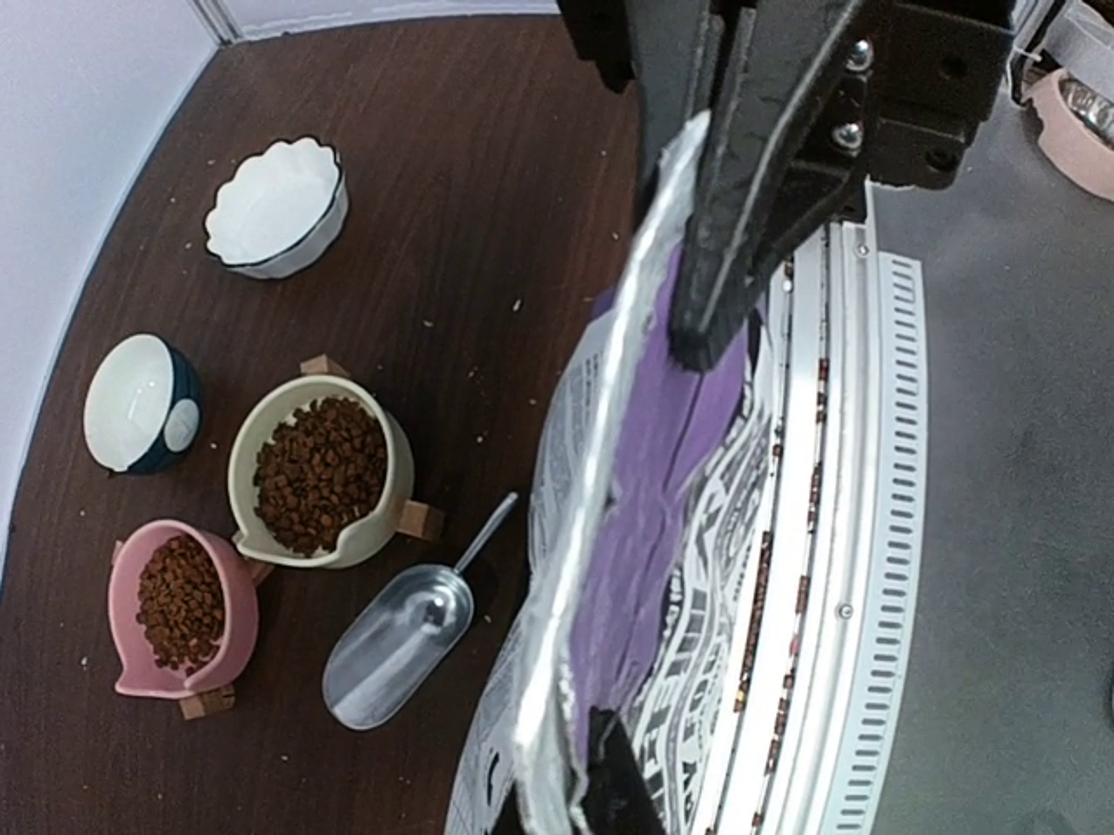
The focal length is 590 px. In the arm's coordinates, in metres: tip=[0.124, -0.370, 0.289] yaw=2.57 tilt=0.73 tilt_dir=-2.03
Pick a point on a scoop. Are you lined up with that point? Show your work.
Scoop: pixel (420, 616)
Where the gripper would land, going straight down: (578, 738)
Error right in the image ≈ -0.124 m
Error up in the image ≈ 0.015 m
Image right, in the arm's axes = (cos(yaw), sin(yaw)) = (cos(2.57), sin(2.57)) = (-0.841, 0.541)
Image up, in the arm's axes = (-sin(yaw), cos(yaw)) = (-0.541, -0.841)
Move = error right × image right + error up × image up = -0.124 × (-0.841, 0.541) + 0.015 × (-0.541, -0.841) = (0.096, -0.080) m
New position = tip + move = (0.124, -0.370) + (0.096, -0.080) = (0.220, -0.450) m
Distance to move = √(0.096² + (-0.080)²) = 0.125 m
Lined up (within 0.02 m)? 0.125 ≥ 0.02, so no
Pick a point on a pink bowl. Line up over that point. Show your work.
Pink bowl: pixel (141, 679)
Where the gripper would land, going straight down: (578, 738)
Error right in the image ≈ -0.334 m
Error up in the image ≈ -0.054 m (measured in the arm's xy plane; from this camera angle, the point appears above the landing spot)
Image right, in the arm's axes = (cos(yaw), sin(yaw)) = (cos(2.57), sin(2.57)) = (-0.841, 0.541)
Image up, in the arm's axes = (-sin(yaw), cos(yaw)) = (-0.541, -0.841)
Move = error right × image right + error up × image up = -0.334 × (-0.841, 0.541) + (-0.054) × (-0.541, -0.841) = (0.310, -0.135) m
New position = tip + move = (0.124, -0.370) + (0.310, -0.135) = (0.434, -0.505) m
Distance to move = √(0.310² + (-0.135)²) = 0.338 m
Lined up before moving (within 0.02 m)? 0.338 ≥ 0.02, so no
